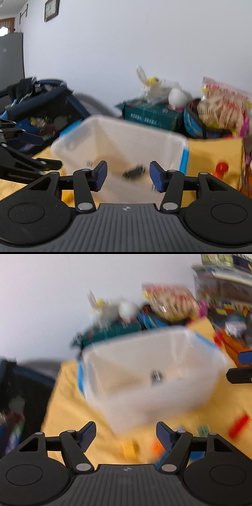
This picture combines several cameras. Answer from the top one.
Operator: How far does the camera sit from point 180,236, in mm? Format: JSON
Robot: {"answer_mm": 38}
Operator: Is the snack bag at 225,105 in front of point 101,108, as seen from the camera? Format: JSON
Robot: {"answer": true}
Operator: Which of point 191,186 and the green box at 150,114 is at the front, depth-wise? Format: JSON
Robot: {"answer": "point 191,186"}
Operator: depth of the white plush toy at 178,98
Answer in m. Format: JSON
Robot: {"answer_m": 0.554}
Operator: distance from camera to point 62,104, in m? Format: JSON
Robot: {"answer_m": 0.980}
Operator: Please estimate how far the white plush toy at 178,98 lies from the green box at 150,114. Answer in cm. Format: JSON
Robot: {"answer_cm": 13.5}
